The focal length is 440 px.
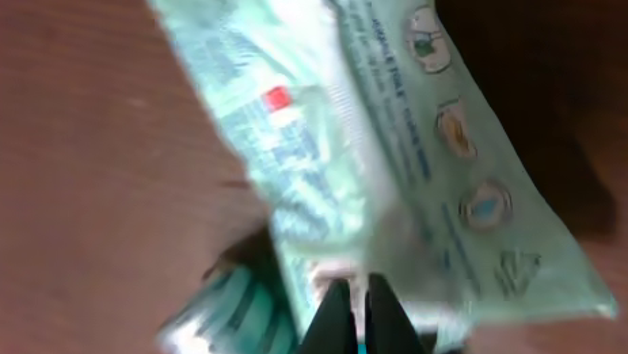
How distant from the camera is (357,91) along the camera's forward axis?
8.5cm

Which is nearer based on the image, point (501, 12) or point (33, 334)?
point (501, 12)

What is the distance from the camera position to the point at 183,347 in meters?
0.12

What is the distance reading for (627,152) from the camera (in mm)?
105

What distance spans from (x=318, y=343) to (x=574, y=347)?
96mm

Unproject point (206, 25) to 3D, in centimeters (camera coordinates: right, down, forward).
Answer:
(-2.5, -3.5, 10.1)

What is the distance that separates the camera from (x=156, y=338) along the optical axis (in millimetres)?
173

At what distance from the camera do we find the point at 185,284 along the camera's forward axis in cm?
16.1

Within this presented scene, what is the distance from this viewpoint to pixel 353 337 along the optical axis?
0.237ft

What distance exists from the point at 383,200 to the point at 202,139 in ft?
0.24

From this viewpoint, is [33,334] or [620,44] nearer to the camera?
[620,44]

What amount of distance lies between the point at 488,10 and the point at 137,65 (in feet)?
0.35

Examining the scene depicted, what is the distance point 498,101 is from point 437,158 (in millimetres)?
37

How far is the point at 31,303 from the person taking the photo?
0.19 m

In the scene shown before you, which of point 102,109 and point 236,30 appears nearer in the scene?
point 236,30

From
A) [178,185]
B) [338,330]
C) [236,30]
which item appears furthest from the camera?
[178,185]

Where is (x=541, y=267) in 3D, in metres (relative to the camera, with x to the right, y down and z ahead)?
(0.048, 0.019, 0.089)

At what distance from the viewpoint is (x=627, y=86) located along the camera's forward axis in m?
0.10

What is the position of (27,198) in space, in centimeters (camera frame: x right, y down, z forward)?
(-10.6, 0.8, 17.2)

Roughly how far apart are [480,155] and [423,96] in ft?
0.06

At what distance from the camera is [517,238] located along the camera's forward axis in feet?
0.29

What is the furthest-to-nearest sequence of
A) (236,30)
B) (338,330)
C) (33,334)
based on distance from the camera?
(33,334) > (236,30) > (338,330)

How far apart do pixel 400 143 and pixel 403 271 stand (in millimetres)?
26
